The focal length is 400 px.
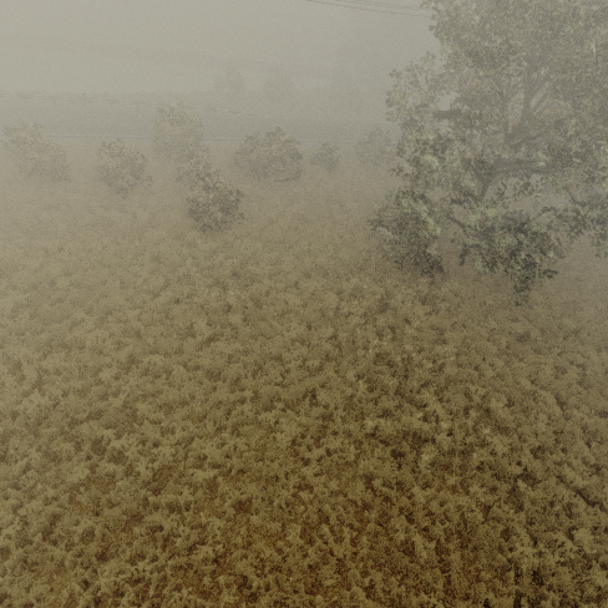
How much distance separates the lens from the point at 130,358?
1394cm

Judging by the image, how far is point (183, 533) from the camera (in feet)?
32.1

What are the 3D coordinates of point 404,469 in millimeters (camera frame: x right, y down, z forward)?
(2802, 4459, 11160)

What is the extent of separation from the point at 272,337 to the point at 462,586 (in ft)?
30.0

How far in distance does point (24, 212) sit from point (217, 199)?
359 inches

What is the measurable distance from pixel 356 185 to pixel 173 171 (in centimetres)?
1218

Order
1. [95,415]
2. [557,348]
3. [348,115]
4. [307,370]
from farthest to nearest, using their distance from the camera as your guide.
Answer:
1. [348,115]
2. [557,348]
3. [307,370]
4. [95,415]

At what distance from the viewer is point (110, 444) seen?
1100 cm

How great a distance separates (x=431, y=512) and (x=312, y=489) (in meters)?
3.22

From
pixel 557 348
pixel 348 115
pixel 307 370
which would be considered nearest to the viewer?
pixel 307 370

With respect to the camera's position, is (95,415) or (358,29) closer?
(95,415)

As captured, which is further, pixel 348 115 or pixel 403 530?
pixel 348 115

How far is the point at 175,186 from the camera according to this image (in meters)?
24.0

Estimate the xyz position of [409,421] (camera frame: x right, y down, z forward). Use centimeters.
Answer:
(332, 358, 1247)

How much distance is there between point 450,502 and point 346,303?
7.89m

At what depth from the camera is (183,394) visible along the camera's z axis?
1270 cm

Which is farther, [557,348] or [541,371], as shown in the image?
[557,348]

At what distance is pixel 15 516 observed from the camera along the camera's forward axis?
10.1 meters
